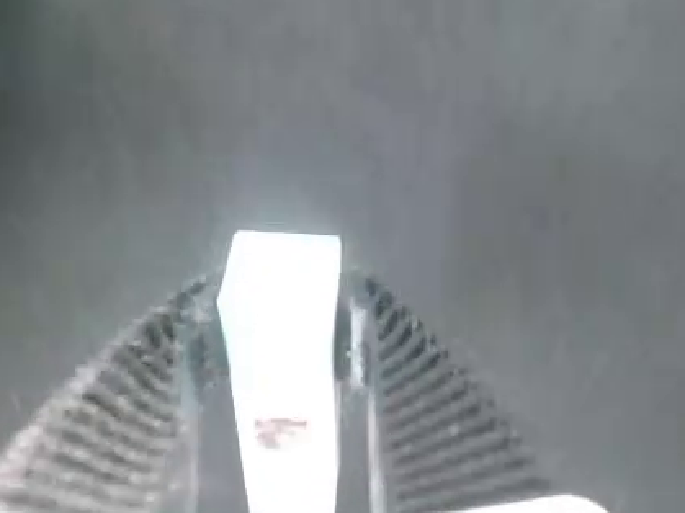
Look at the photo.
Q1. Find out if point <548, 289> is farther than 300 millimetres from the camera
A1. no

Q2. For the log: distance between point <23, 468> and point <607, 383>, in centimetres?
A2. 21.7 centimetres

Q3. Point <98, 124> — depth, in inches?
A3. 8.7 inches

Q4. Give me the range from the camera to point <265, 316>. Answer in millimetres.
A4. 122 millimetres

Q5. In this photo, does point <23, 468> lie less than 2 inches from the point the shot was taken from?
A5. no

